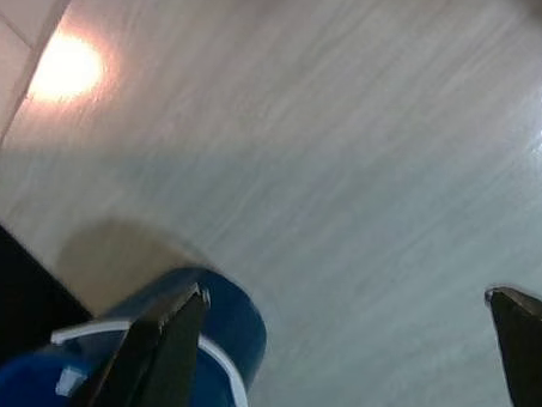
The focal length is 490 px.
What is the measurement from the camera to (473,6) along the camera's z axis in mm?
448

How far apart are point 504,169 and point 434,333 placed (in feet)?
0.693

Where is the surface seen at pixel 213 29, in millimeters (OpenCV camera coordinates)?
(-60, -187, 539)

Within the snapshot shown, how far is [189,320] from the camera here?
100 mm

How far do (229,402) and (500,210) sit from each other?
0.348m

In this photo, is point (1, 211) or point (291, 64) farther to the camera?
point (1, 211)

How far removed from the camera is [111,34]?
59.2 cm

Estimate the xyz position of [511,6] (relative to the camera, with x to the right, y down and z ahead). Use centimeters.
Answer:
(22.3, -18.3, 43.9)

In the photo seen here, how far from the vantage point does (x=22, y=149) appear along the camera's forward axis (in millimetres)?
713

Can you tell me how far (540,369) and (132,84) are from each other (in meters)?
0.589

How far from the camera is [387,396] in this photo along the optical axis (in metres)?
0.614

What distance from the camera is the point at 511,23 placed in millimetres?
443

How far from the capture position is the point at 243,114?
1.841 ft

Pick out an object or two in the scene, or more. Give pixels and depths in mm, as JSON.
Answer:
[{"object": "wood-look floor", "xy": [384, 155], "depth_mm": 520}, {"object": "blue bucket", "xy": [215, 357], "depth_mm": 503}]

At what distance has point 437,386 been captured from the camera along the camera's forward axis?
58.2cm

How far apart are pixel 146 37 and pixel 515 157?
42.6 cm

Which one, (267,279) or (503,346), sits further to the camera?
(267,279)
